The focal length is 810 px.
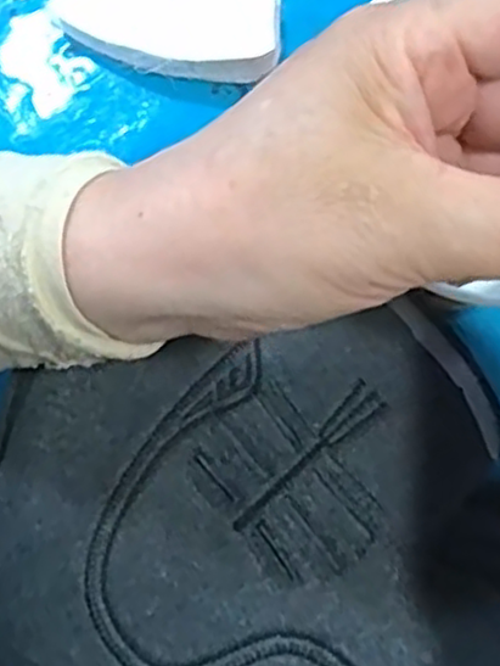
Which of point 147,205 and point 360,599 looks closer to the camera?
point 147,205

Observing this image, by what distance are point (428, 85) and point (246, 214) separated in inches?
2.00

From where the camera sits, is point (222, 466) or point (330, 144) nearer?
point (330, 144)

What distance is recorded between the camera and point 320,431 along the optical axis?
0.276 metres

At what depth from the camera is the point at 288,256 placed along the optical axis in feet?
0.556

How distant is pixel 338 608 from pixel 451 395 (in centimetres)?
7.5

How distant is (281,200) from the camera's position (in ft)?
0.550

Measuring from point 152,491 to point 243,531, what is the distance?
31 millimetres

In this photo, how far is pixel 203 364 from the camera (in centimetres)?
27.8

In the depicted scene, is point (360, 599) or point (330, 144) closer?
point (330, 144)

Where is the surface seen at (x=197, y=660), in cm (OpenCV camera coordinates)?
(-1.6, 9.6, 26.7)

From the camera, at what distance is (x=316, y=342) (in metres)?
0.281

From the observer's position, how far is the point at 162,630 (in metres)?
0.268

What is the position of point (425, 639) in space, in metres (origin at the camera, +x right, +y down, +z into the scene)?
(0.053, 0.089, 0.264)

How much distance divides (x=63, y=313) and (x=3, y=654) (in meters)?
0.124

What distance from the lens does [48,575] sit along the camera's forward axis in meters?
0.268

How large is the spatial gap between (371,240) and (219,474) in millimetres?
129

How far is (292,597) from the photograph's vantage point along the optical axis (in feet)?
0.882

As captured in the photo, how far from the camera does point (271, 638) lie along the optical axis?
0.267 meters

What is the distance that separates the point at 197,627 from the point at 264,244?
0.146 m

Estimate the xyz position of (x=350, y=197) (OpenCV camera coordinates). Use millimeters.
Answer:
(21, -28, 165)
